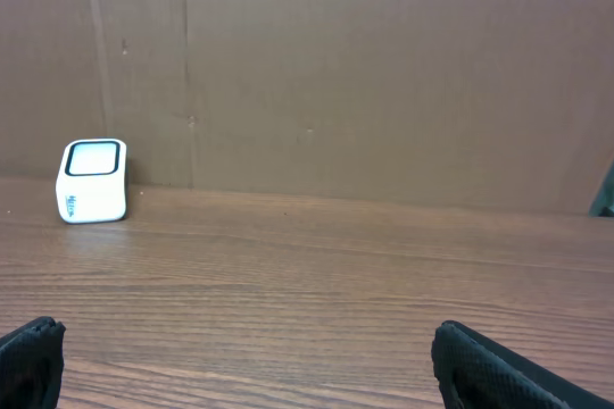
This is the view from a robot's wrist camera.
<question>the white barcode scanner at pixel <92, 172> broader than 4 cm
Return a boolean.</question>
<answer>true</answer>
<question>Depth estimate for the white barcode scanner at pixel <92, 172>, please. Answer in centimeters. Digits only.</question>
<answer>51.9</answer>
